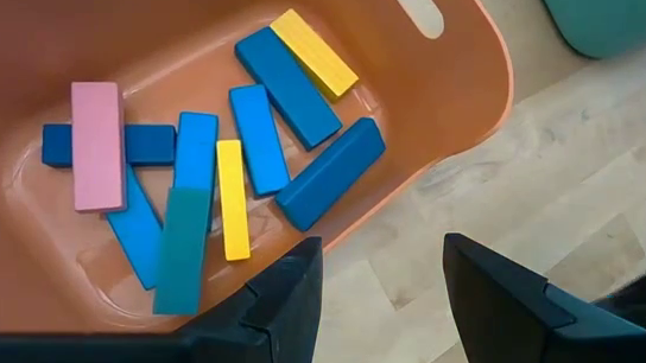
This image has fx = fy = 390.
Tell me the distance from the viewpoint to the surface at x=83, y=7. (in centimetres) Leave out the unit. 20.4
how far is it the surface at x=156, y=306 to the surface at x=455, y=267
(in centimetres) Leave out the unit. 18.1
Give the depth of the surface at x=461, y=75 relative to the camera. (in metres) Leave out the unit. 0.220
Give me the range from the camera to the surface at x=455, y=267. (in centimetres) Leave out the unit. 9.4
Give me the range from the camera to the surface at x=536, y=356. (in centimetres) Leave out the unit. 6.1
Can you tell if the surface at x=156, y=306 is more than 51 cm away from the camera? nope
